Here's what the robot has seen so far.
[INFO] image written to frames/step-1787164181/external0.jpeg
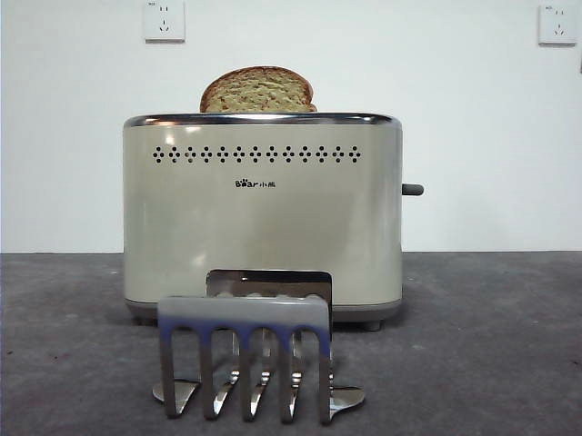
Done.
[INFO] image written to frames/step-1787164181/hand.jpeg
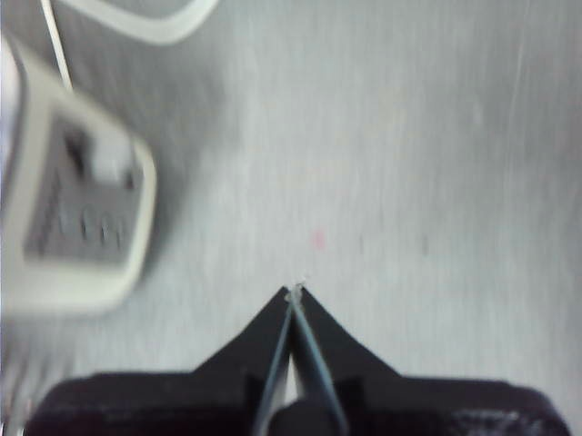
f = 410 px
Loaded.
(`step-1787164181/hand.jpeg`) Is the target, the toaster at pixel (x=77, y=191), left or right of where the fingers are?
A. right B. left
B
